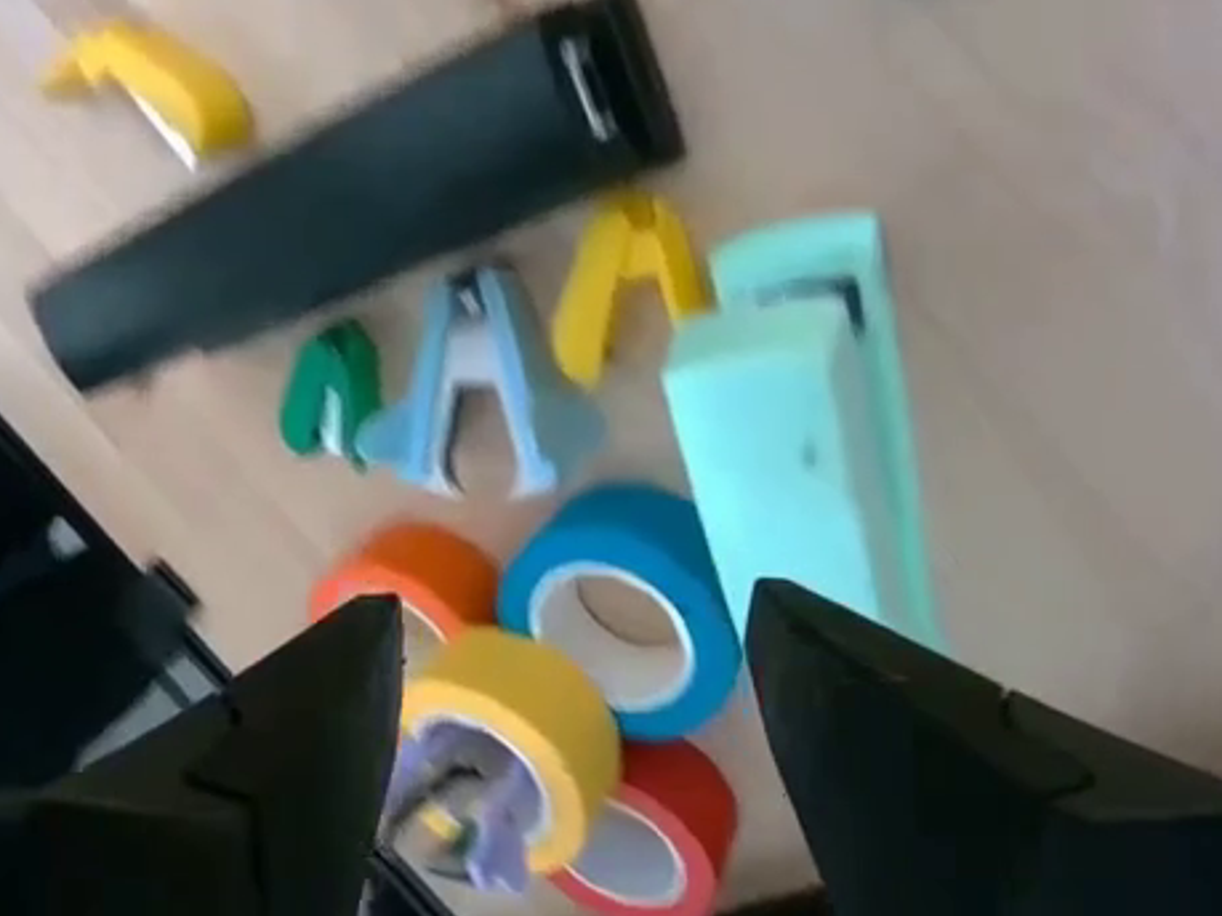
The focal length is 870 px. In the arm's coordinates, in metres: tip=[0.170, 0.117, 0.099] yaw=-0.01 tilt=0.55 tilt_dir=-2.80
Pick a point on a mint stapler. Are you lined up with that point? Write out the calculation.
Mint stapler: pixel (805, 422)
Going straight down, the gripper lands at: (698, 454)
Gap right in the picture ≈ 0.015 m
Gap up in the picture ≈ 0.010 m
Picture right, in the arm's axes = (cos(yaw), sin(yaw)) = (cos(-0.01), sin(-0.01)) = (1.000, -0.010)
Picture up, in the arm's axes = (-sin(yaw), cos(yaw)) = (0.010, 1.000)
Move = gap right * picture right + gap up * picture up = 0.015 * (1.000, -0.010) + 0.010 * (0.010, 1.000) = (0.015, 0.010) m
Target = tip + move = (0.170, 0.117) + (0.015, 0.010) = (0.185, 0.127) m
Distance to move = sqrt(0.015^2 + 0.010^2) = 0.018 m
Lined up (within 0.02 m)? 0.018 < 0.02, so yes
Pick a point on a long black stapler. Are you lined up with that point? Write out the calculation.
Long black stapler: pixel (344, 182)
Going straight down, the gripper lands at: (698, 454)
Gap right in the picture ≈ -0.075 m
Gap up in the picture ≈ 0.035 m
Picture right, in the arm's axes = (cos(yaw), sin(yaw)) = (cos(-0.01), sin(-0.01)) = (1.000, -0.010)
Picture up, in the arm's axes = (-sin(yaw), cos(yaw)) = (0.010, 1.000)
Move = gap right * picture right + gap up * picture up = -0.075 * (1.000, -0.010) + 0.035 * (0.010, 1.000) = (-0.075, 0.036) m
Target = tip + move = (0.170, 0.117) + (-0.075, 0.036) = (0.095, 0.153) m
Distance to move = sqrt((-0.075)^2 + 0.036^2) = 0.083 m
Lined up (within 0.02 m)? 0.083 >= 0.02, so no
